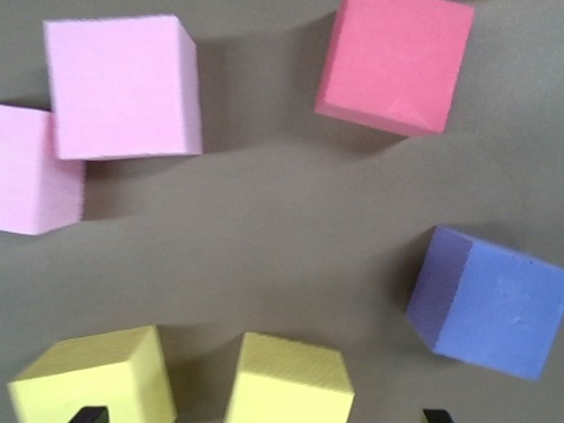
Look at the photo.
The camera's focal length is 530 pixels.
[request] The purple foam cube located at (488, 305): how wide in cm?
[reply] About 7.8cm across.
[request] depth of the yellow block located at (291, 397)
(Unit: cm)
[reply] It's about 27.2cm away.
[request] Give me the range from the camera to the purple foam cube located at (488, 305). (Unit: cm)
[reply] I'd estimate 26.9cm.
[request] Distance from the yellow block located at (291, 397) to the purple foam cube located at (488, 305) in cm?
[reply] Roughly 11.2cm in a straight line.
